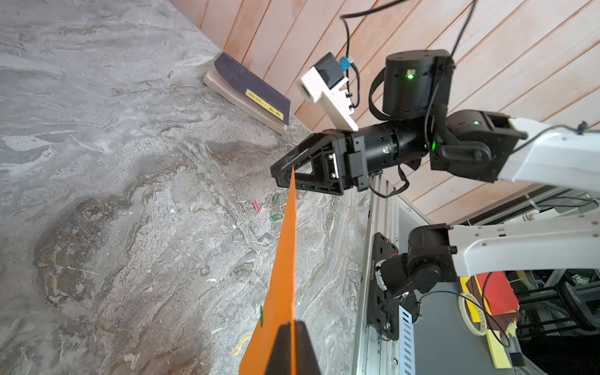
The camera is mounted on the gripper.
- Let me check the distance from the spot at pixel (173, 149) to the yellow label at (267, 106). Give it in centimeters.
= 22.0
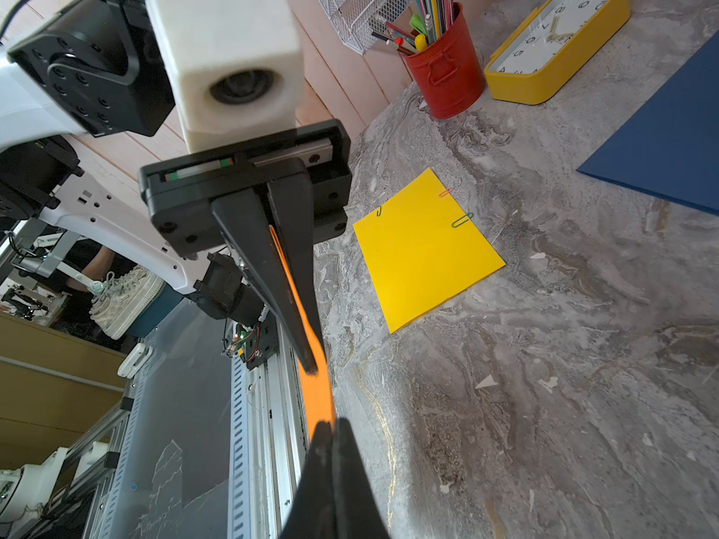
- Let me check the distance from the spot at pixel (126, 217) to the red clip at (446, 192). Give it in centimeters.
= 42.6
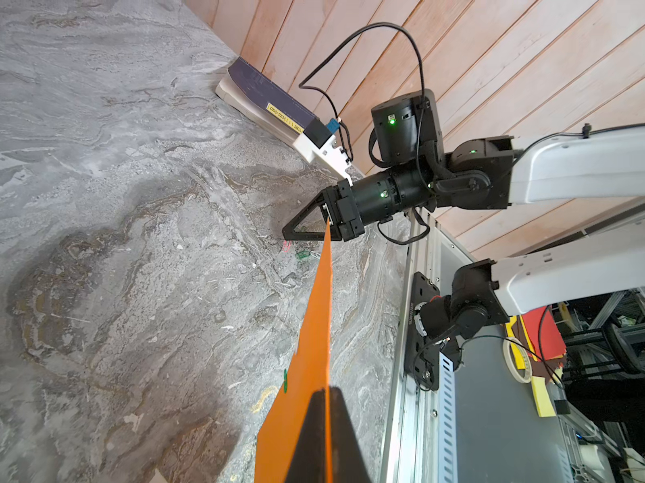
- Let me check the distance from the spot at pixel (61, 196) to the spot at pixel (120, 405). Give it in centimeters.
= 18.7
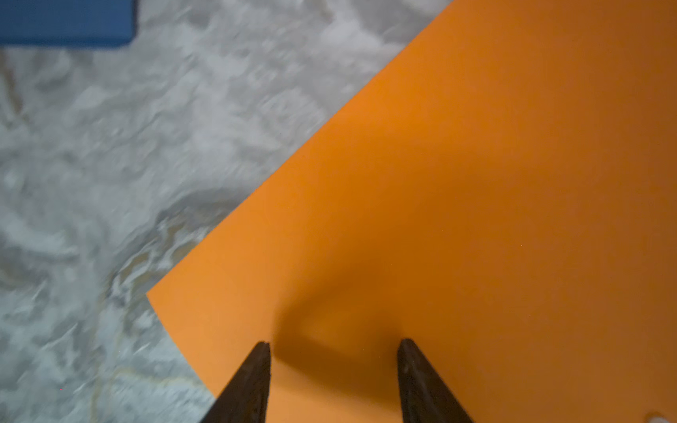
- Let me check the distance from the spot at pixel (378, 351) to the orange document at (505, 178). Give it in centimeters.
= 6.9
